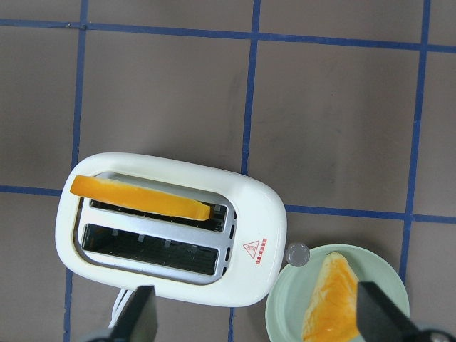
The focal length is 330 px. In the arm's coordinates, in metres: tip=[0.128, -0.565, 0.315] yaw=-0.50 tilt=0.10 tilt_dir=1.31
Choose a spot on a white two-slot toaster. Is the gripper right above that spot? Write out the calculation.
White two-slot toaster: pixel (221, 260)
Spot straight below the gripper: (247, 234)
Error right in the image ≈ -0.026 m
Error up in the image ≈ -0.024 m
Image right, in the arm's axes = (cos(yaw), sin(yaw)) = (cos(-0.50), sin(-0.50)) = (0.878, -0.479)
Image up, in the arm's axes = (-sin(yaw), cos(yaw)) = (0.479, 0.878)
Move = error right × image right + error up × image up = -0.026 × (0.878, -0.479) + (-0.024) × (0.479, 0.878) = (-0.034, -0.009) m
Goal = tip + move = (0.128, -0.565) + (-0.034, -0.009) = (0.094, -0.574) m
Length of the move = √((-0.034)² + (-0.009)²) = 0.035 m
Lined up (within 0.02 m)? 0.035 ≥ 0.02, so no
